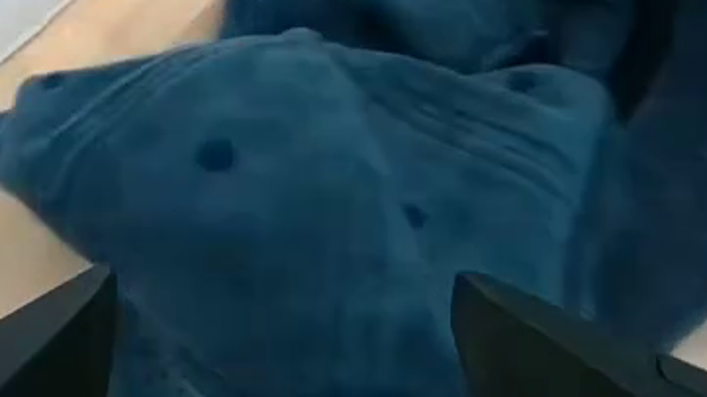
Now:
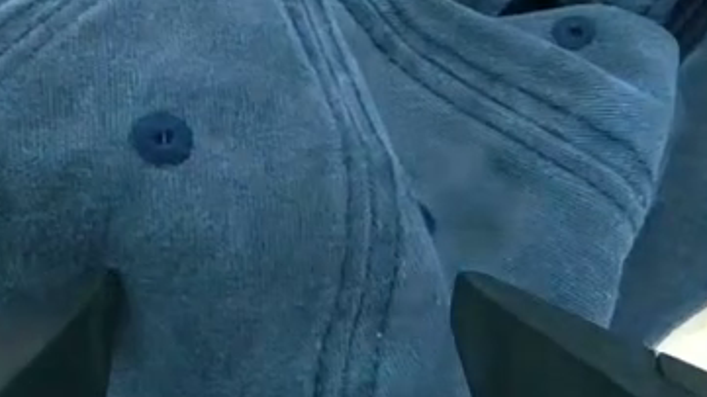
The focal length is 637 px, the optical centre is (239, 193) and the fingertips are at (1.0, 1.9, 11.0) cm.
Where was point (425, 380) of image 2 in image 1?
[418, 320]
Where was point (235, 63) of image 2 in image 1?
[268, 110]
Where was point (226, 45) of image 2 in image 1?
[261, 99]
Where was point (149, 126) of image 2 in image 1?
[209, 149]
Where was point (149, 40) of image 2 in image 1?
[208, 98]
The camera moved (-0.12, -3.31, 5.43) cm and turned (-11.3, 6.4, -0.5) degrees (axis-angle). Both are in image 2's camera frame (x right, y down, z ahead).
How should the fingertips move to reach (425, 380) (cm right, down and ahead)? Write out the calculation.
In image 1: (418, 320)
Lens distortion: small
With the camera's turn undone = (418, 320) rotated by (11.3, -6.4, 0.5) degrees = (340, 192)
Shift in y = 192 − 380 = -188 px
Pixels from centre = 192 − 193 = -1 px
Depth = (focal length × move down − pixels from centre × move ahead) ÷ shift = (637 × (-3.31) − (-1) × 5.43) ÷ (-188) = (-2108.47 − (-5.43)) ÷ (-188) = -2103.04 ÷ (-188) = 11.2 cm
Right of the camera = (x − centre x) × depth ÷ focal length = (425 − 239) × 11.2 ÷ 637 = 3.3 cm
Down from the camera = (y − centre y) × depth ÷ focal length = (380 − 193) × 11.2 ÷ 637 = 3.3 cm
Offset = (right, down, depth) − fingertips = (3.3, 3.3, 11.2) − (1.0, 1.9, 11.0) = (2.3, 1.4, 0.2) cm
Would closing now pinch that exact spot? maybe
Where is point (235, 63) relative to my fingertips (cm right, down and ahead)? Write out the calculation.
In image 1: (268, 110)
Lens distortion: small
With the camera's turn undone = (268, 110) rotated by (11.3, -6.4, 0.5) degrees = (198, -23)
Shift in y = -23 − 63 = -86 px
Pixels from centre = -23 − 193 = -216 px
Depth = (focal length × move down − pixels from centre × move ahead) ÷ shift = (637 × (-3.31) − (-216) × 5.43) ÷ (-86) = (-2108.47 − (-1172.88)) ÷ (-86) = -935.59 ÷ (-86) = 10.9 cm
Right of the camera = (x − centre x) × depth ÷ focal length = (235 − 239) × 10.9 ÷ 637 = -0.1 cm
Down from the camera = (y − centre y) × depth ÷ focal length = (63 − 193) × 10.9 ÷ 637 = -2.2 cm
Offset = (right, down, depth) − fingertips = (-0.1, -2.2, 10.9) − (1.0, 1.9, 11.0) = (-1.1, -4.1, -0.1) cm
Would closing now pinch that exact spot? no
